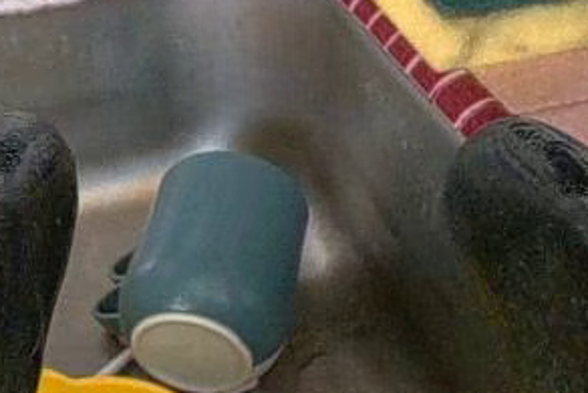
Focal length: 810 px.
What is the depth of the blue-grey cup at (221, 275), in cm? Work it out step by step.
Real span ≈ 7.9 cm
Opposite edges: (141, 236), (294, 311)
Span in the image = √((294 − 141)² + (311 − 236)²) = 170 px
Distance = focal length × real span ÷ span in the image = 810 × 7.9 ÷ 170 = 37.6 cm
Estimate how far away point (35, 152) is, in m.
0.096
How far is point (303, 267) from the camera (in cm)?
41.3
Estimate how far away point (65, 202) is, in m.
0.102
